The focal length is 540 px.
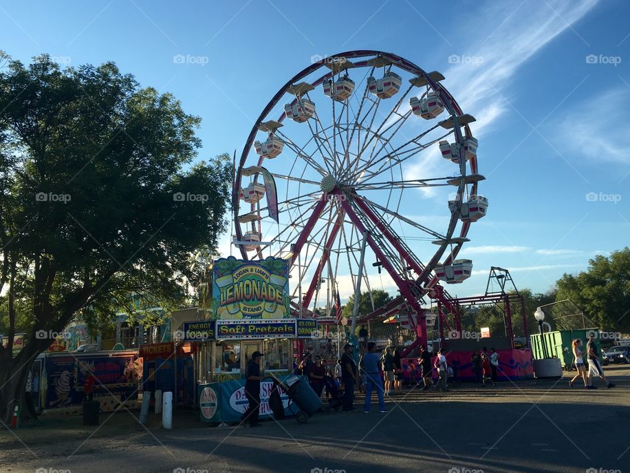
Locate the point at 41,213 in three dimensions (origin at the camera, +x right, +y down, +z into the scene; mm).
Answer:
(-7645, -634, 15207)

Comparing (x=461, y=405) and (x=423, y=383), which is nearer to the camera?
(x=461, y=405)

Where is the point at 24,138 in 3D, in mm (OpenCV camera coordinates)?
(-8786, -2973, 16453)

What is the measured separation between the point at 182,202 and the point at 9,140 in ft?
17.4

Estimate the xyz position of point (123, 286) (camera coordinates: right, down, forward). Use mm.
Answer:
(-6436, 1664, 18257)

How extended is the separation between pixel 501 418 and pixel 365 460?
391cm

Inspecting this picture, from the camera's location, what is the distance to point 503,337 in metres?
22.9

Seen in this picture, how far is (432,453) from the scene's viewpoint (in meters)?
7.24

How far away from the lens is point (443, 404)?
13.1 meters

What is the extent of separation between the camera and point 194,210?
58.1 ft

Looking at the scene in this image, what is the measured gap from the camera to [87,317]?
1914cm

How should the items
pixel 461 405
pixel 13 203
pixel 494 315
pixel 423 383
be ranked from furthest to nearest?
pixel 494 315
pixel 423 383
pixel 13 203
pixel 461 405

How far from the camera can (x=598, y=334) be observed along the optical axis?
97.4ft

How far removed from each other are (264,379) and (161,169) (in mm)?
9088

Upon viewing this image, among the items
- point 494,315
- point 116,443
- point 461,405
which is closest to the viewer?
point 116,443

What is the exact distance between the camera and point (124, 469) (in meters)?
7.42

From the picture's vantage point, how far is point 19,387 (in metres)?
16.5

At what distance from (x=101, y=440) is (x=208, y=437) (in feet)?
7.67

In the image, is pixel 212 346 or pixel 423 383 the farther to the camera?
pixel 423 383

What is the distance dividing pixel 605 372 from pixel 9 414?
2456cm

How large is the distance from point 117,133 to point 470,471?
15145 mm

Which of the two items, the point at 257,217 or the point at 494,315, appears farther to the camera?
the point at 494,315

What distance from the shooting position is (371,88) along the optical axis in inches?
1017
